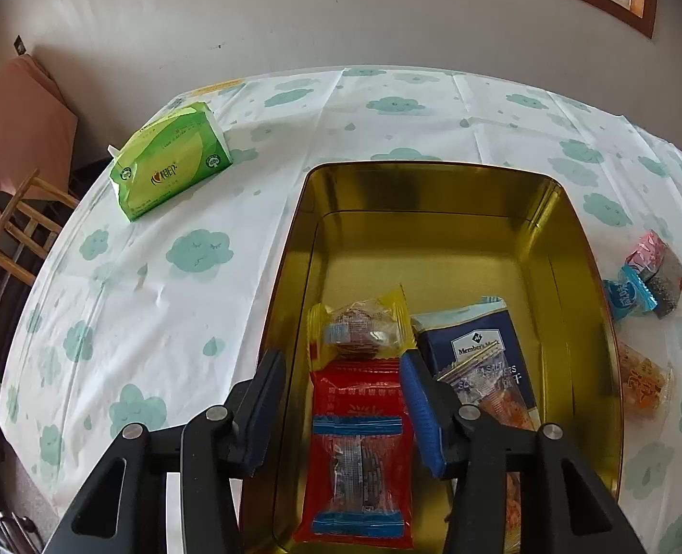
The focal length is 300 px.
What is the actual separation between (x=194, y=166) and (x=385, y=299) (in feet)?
0.761

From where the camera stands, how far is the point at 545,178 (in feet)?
0.512

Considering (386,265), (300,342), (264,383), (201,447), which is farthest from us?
(386,265)

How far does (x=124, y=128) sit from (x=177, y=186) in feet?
5.673

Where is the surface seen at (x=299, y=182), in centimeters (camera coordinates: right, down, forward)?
(-3.7, -8.3, 25.0)

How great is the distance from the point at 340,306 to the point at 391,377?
0.059 meters

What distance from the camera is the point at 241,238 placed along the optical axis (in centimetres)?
22.7

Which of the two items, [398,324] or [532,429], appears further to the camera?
[398,324]

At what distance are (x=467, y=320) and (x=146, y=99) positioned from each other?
5.723 feet

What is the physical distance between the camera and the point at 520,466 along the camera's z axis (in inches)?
2.39

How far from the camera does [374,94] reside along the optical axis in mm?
325

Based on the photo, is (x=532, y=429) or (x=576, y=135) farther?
(x=576, y=135)

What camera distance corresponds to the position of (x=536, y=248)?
18.8 centimetres

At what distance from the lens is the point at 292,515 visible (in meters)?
0.123

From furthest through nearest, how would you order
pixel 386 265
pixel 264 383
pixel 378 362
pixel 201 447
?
pixel 386 265 > pixel 378 362 > pixel 264 383 > pixel 201 447

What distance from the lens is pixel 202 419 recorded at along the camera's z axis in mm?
71

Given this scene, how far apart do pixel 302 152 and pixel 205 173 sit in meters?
0.103

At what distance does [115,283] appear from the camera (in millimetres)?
227

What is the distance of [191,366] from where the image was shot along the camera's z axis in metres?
0.177

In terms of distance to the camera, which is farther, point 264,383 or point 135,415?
point 135,415

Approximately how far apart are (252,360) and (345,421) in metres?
0.077

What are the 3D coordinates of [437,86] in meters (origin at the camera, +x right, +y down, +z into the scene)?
(0.131, -0.261, 0.330)

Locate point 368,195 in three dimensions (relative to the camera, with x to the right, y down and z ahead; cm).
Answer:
(1.9, -5.6, 20.0)
